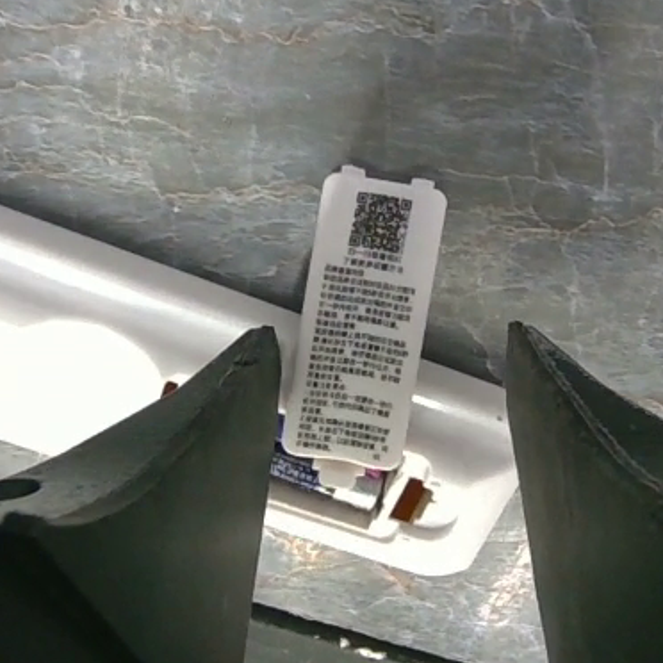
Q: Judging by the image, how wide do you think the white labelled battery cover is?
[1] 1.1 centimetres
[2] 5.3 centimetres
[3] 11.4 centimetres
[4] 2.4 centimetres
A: 4
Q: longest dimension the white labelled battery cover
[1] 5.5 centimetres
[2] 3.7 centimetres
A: 1
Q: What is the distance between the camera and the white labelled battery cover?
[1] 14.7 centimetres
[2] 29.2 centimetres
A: 1
